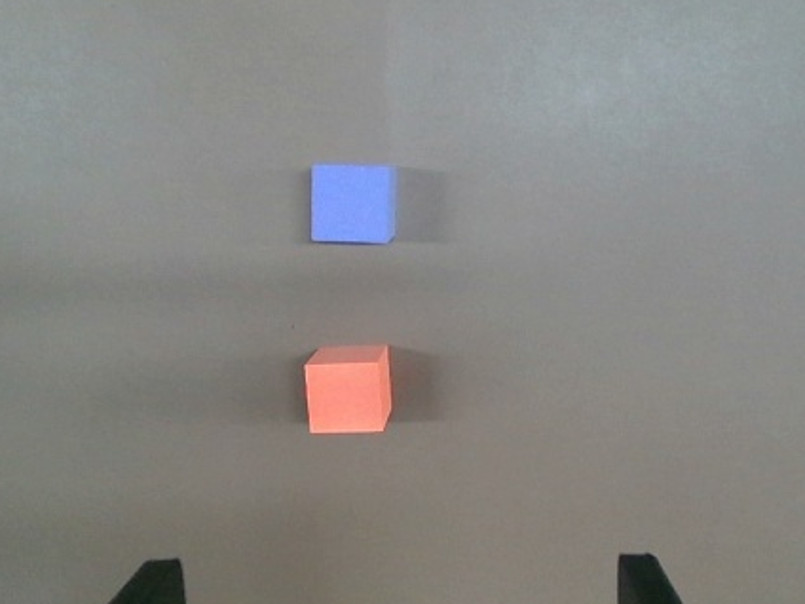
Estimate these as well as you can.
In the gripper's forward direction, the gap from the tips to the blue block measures forty-three centimetres.
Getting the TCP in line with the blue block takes six centimetres to the left and nine centimetres up.
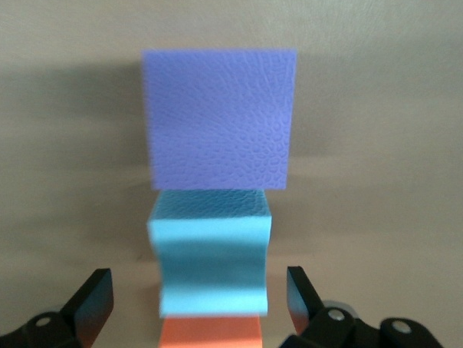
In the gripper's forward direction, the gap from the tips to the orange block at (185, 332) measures two centimetres.
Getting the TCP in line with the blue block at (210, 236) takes one centimetre to the right and three centimetres up.
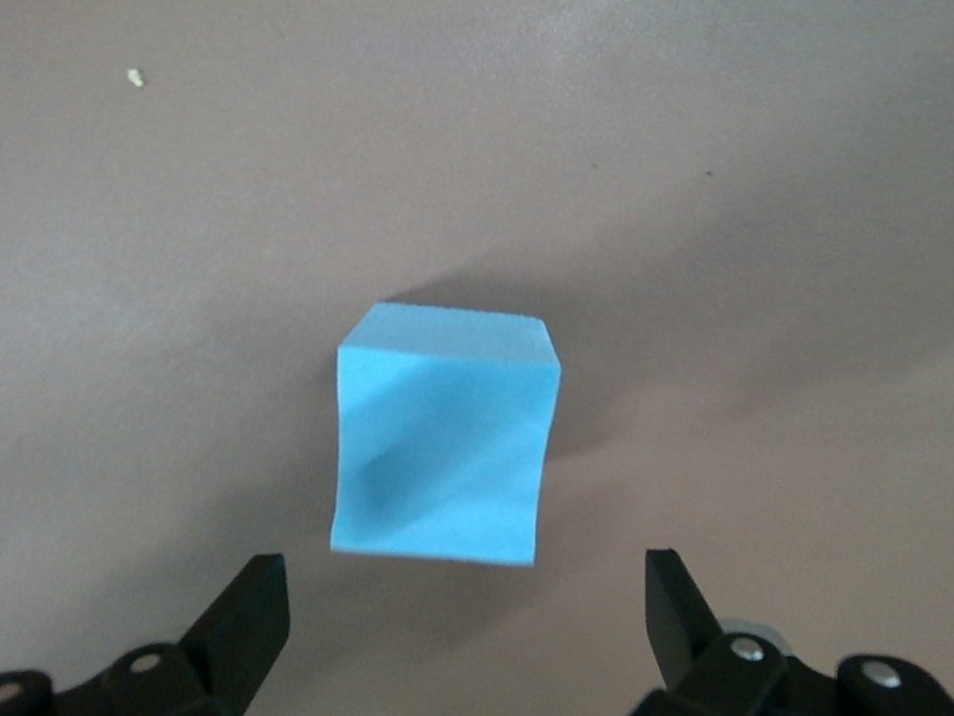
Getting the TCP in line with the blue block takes zero centimetres to the left and five centimetres up.
